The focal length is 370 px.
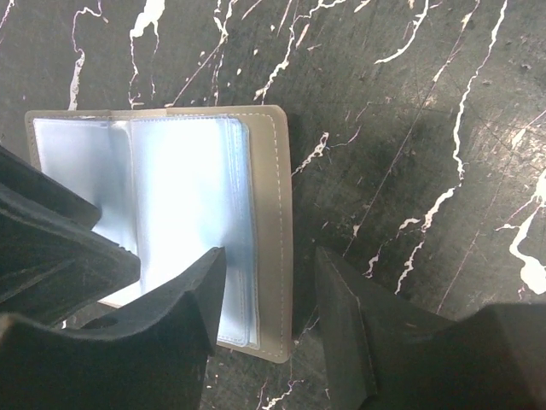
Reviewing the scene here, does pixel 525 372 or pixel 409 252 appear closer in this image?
pixel 525 372

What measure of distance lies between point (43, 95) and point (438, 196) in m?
0.206

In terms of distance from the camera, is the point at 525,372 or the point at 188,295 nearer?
the point at 525,372

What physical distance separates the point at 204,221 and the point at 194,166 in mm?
24

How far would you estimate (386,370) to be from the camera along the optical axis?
0.202 ft

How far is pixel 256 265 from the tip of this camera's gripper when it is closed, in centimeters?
1.3

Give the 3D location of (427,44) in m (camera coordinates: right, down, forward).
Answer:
(0.053, -0.055, 0.127)

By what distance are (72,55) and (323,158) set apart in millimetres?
143

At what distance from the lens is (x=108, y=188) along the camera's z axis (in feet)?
0.608

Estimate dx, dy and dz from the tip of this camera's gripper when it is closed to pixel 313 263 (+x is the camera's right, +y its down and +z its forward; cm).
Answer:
(1.8, 0.4, 0.7)

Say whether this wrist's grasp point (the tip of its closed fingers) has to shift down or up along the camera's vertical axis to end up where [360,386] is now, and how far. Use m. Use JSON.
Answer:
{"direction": "down", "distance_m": 0.018}

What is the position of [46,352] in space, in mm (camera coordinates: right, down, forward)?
(-25, 16, 41)

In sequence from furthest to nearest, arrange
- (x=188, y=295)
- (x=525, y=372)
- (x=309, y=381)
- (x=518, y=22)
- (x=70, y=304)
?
(x=309, y=381)
(x=70, y=304)
(x=518, y=22)
(x=188, y=295)
(x=525, y=372)

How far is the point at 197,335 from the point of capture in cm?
10.0

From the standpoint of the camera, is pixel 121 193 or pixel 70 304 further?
pixel 121 193

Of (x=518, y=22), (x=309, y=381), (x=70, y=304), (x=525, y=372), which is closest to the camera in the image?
(x=525, y=372)

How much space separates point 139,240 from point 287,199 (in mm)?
80

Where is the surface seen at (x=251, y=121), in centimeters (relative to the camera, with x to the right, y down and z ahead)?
(-0.9, -3.4, 15.0)

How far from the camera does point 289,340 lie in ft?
0.544

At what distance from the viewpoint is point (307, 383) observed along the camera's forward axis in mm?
166

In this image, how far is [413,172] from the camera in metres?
0.135

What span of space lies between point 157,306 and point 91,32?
0.159 metres

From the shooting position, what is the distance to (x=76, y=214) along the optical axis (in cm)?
18.1

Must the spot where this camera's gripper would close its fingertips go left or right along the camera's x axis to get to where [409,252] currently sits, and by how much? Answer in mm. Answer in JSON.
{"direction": "right", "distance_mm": 53}

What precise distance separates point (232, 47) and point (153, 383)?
0.132 meters

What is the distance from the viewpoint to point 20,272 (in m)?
0.122

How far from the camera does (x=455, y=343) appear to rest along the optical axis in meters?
0.042
